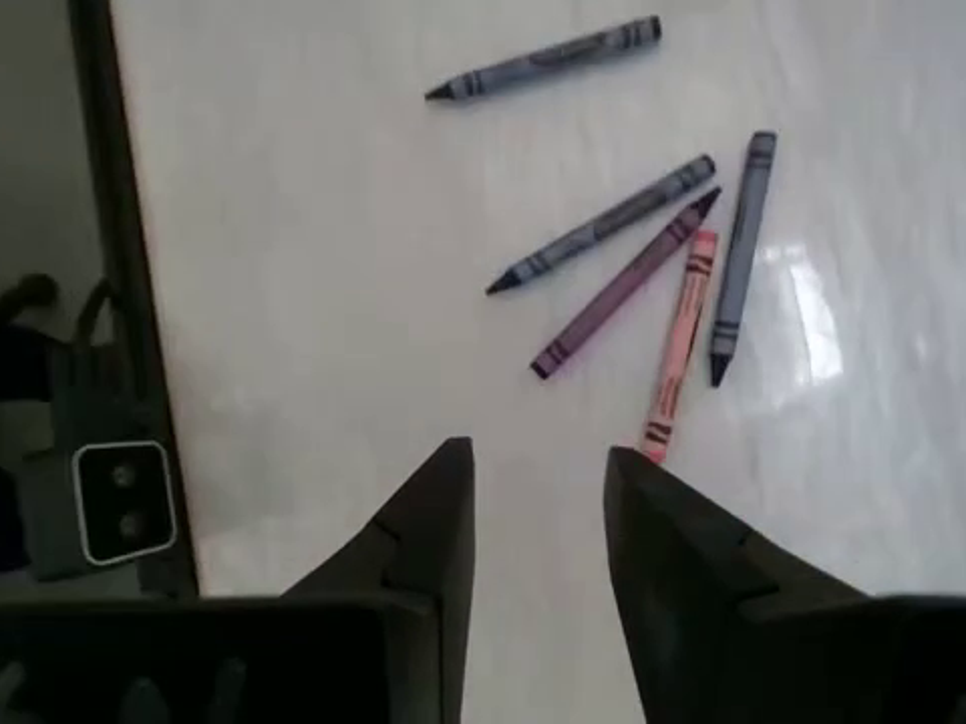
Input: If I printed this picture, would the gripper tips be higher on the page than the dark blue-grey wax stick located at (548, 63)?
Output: Nope.
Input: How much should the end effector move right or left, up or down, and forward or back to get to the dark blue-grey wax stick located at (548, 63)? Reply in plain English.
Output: 15 millimeters to the right, 76 millimeters up and 174 millimeters forward, relative to the hand.
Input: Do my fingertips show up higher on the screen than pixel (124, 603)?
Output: Yep.
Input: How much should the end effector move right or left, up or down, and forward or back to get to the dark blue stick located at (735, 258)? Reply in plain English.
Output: 78 millimeters to the right, 11 millimeters up and 129 millimeters forward, relative to the hand.
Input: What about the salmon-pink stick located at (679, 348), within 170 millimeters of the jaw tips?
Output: yep
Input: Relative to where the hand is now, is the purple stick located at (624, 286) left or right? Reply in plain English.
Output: Right for the purple stick located at (624, 286).
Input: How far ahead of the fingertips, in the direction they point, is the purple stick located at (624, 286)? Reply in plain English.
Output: About 132 millimeters.
